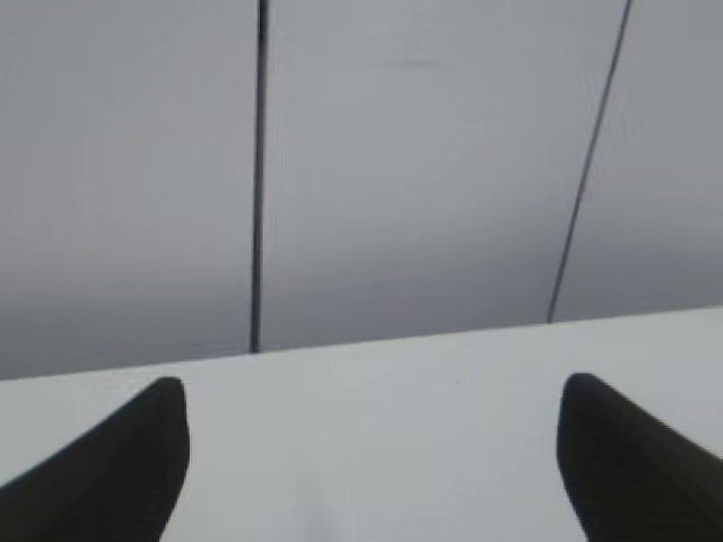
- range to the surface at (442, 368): 44.5 centimetres.
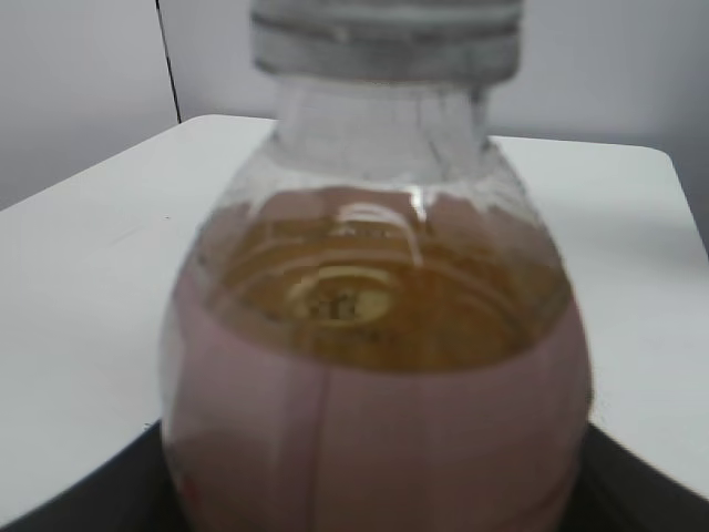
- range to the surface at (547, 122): 62.0 centimetres.
